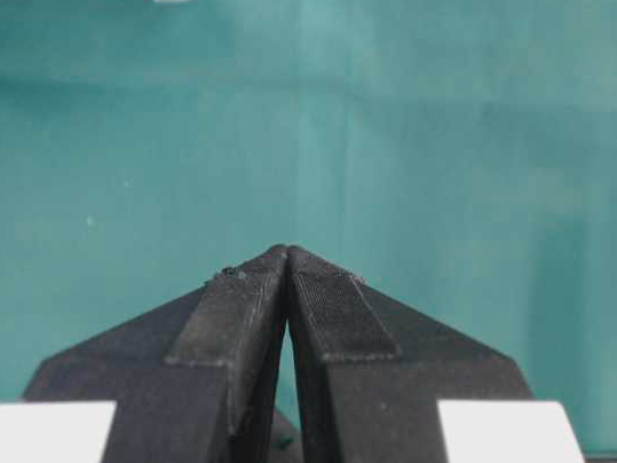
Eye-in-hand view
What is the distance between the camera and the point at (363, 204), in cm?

46.8 cm

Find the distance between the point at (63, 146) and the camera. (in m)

0.441 m

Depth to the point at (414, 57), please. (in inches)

18.3 in

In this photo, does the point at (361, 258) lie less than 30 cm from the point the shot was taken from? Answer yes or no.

no

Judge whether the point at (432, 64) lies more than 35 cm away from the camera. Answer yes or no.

yes

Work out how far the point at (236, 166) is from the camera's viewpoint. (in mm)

455 mm

